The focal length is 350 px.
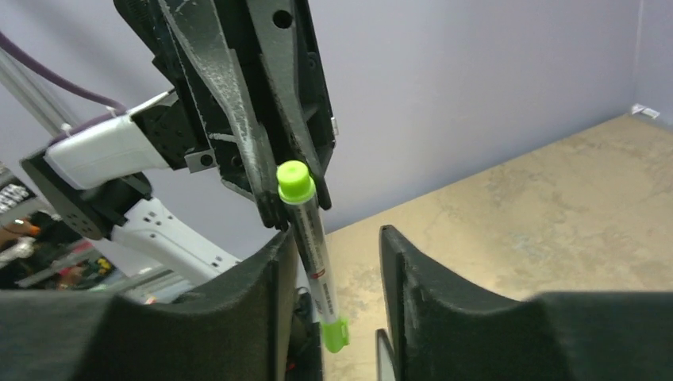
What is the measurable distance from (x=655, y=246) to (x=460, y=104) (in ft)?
1.253

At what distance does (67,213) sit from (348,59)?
475 mm

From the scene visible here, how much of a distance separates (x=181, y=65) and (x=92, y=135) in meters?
0.236

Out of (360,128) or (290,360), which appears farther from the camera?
(360,128)

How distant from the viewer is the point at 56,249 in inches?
53.30

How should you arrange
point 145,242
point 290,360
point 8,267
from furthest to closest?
1. point 8,267
2. point 290,360
3. point 145,242

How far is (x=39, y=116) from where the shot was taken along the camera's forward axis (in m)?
0.579

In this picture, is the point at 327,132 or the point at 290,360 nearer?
the point at 327,132

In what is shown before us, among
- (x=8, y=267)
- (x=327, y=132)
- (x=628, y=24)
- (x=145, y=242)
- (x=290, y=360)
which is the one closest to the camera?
(x=327, y=132)

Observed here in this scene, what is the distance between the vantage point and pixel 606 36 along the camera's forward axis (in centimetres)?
63.9

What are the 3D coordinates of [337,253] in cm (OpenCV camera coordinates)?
(-1.1, 12.0, 71.2)

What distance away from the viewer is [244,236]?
31.26 inches

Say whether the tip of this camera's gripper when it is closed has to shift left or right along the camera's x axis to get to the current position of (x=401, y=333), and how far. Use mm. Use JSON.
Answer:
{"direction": "right", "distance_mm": 22}

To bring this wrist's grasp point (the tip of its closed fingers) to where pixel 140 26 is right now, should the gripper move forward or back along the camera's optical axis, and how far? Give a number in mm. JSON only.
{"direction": "forward", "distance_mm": 90}

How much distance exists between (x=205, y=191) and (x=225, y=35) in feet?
2.080

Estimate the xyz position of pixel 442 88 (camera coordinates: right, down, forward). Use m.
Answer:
(0.190, -0.205, 0.658)

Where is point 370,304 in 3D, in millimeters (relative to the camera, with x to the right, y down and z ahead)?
(46, 183, 578)

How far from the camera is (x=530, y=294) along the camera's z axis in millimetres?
480

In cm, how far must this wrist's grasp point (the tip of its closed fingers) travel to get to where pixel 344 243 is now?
58.6

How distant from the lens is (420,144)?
71.3 centimetres

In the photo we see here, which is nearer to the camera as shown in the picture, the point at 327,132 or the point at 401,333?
the point at 401,333

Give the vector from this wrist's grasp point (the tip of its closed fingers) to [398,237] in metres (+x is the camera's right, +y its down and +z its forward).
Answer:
(0.024, -0.009, -0.009)

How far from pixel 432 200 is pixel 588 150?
308 millimetres

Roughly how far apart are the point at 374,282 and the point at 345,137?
28.4 cm

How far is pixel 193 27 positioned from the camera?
0.428 feet

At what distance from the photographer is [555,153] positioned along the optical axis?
687mm

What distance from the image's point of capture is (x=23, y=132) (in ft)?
1.992
